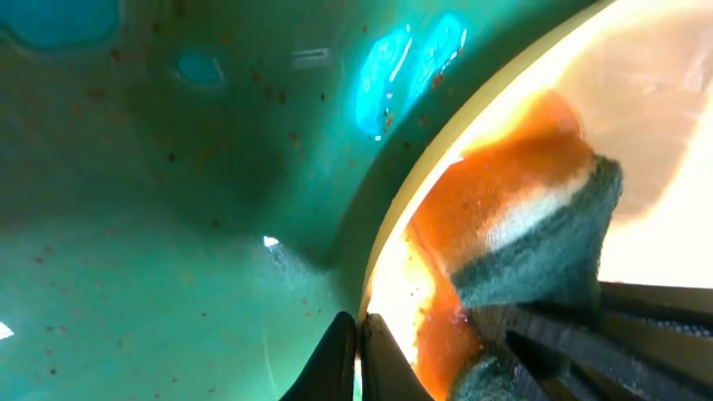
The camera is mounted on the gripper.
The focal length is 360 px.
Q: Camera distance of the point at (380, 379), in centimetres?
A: 6.1
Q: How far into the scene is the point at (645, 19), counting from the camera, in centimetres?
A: 8.9
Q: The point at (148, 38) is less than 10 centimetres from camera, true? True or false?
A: true
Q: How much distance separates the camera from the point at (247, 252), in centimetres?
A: 9.6
